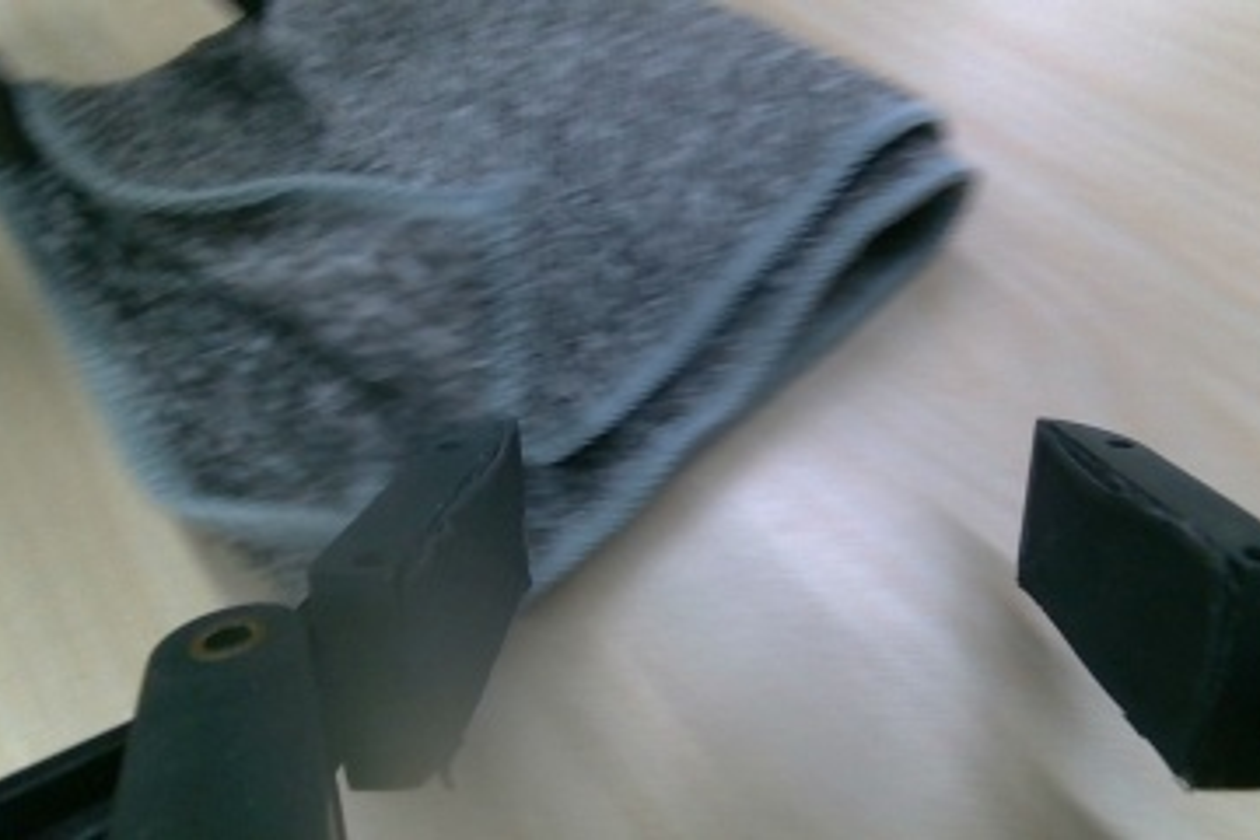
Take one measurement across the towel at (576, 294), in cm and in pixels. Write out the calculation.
Actual size ~ 15.5 cm
Endpoints: (47, 294), (887, 294)
Apparent size = 887 - 47 = 840 px
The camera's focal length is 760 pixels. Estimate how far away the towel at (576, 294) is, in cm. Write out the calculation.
Distance = focal length * actual size / apparent size = 760 * 15.5 / 840 = 14.0 cm
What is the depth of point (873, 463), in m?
0.127
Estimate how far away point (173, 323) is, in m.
0.132
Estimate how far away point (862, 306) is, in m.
0.143
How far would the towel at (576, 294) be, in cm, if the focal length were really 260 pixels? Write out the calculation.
Distance = focal length * actual size / apparent size = 260 * 15.5 / 840 = 4.8 cm
